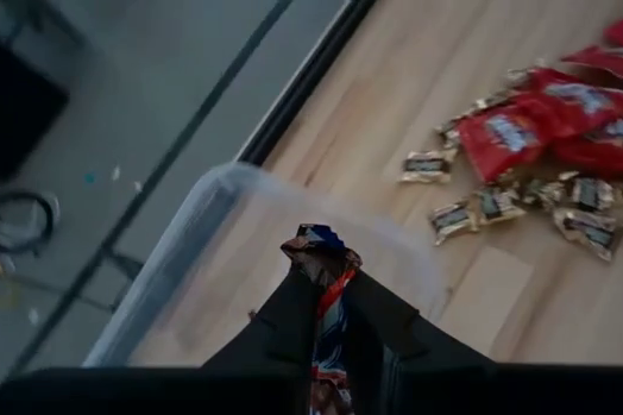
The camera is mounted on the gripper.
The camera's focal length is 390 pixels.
The real width of the candy at pixel column 590, row 230 is roughly 1.0 inches.
The estimated depth of the candy at pixel column 590, row 230 from the camera is 11.8 inches.
